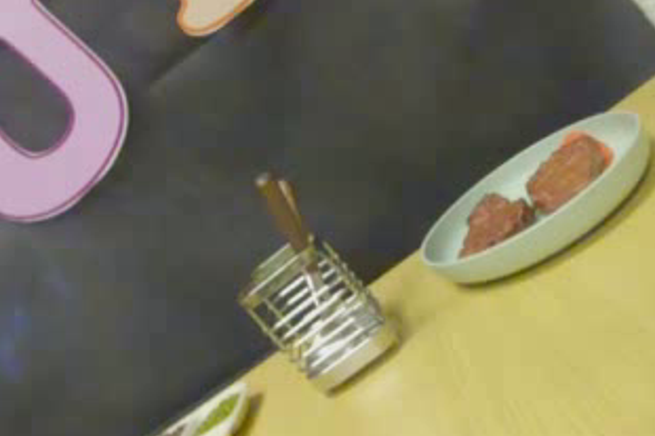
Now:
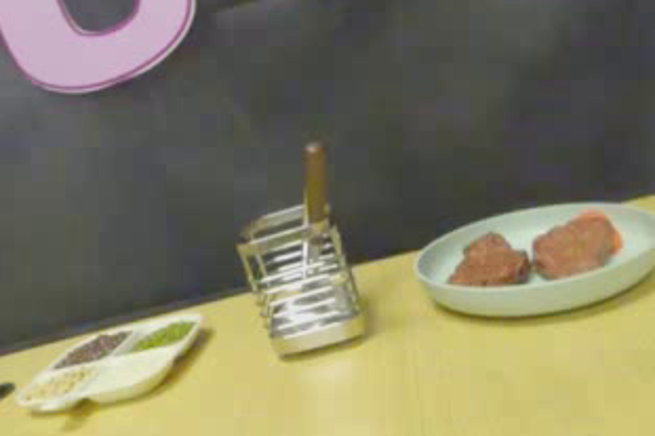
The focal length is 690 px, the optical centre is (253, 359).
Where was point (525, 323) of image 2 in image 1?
[545, 266]
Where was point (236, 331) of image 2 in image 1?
[282, 385]
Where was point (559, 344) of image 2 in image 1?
[587, 277]
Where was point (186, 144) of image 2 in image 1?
[172, 224]
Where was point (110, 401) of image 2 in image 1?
out of view
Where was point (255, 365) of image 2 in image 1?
[306, 411]
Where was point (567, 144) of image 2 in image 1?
[523, 88]
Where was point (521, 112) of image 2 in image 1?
[464, 75]
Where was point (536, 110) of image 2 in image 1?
[477, 68]
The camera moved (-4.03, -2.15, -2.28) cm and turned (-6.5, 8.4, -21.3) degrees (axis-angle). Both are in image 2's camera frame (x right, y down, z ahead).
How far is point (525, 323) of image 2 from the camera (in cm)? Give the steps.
In image 1: (545, 266)
Lens distortion: too large to triangulate
Depth ≈ 45.9 cm
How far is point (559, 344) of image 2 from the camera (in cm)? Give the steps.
In image 1: (587, 277)
Lens distortion: too large to triangulate
Depth ≈ 41.3 cm
